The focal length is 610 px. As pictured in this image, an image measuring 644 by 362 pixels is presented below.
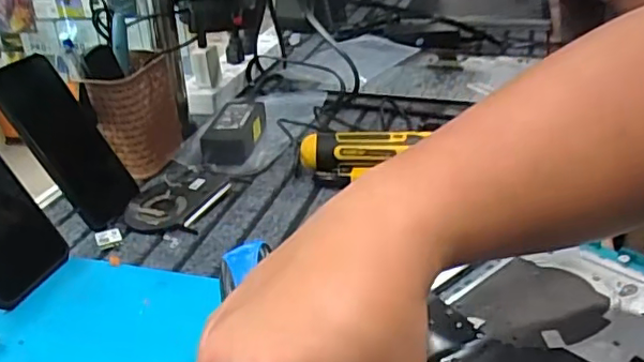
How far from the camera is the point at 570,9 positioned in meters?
1.443

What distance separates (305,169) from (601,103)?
325mm

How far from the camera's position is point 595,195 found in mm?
307

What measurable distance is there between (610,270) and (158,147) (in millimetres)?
413

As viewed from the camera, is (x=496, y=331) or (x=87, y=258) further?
(x=87, y=258)

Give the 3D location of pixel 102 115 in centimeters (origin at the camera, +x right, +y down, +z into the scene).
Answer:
(-21.4, -6.5, 58.1)

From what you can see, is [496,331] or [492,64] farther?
[492,64]

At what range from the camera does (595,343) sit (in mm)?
384

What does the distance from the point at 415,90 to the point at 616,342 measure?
438 mm

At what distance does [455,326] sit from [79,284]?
0.273 metres

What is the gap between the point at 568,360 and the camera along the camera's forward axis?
370 mm

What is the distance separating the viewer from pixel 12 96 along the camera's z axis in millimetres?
507

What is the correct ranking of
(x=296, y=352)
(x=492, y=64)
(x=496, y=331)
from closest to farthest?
1. (x=296, y=352)
2. (x=496, y=331)
3. (x=492, y=64)

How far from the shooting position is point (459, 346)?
1.247ft

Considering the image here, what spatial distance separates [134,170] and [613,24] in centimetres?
43.4

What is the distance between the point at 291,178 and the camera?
593 mm

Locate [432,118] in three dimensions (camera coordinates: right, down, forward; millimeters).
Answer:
(123, -71, 716)

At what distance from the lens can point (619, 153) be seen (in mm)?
304

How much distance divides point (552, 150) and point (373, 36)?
2.275 feet

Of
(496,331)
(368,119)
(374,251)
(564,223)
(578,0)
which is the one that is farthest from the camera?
(578,0)

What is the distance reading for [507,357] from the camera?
374 millimetres

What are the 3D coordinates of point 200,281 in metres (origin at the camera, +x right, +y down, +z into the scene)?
(-0.091, 0.075, 0.451)
